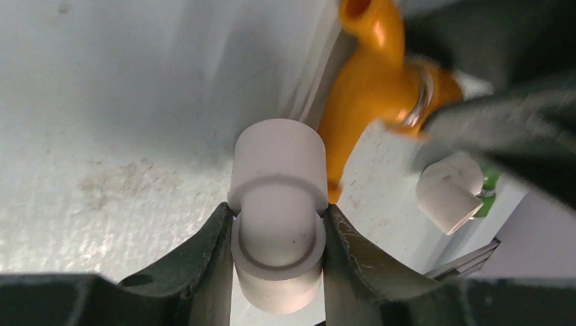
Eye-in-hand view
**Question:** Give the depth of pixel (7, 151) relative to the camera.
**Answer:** Roughly 3.9 inches.

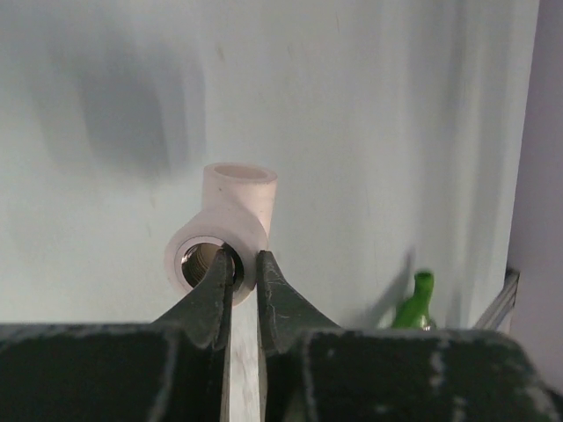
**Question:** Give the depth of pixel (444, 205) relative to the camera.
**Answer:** Roughly 17.9 inches.

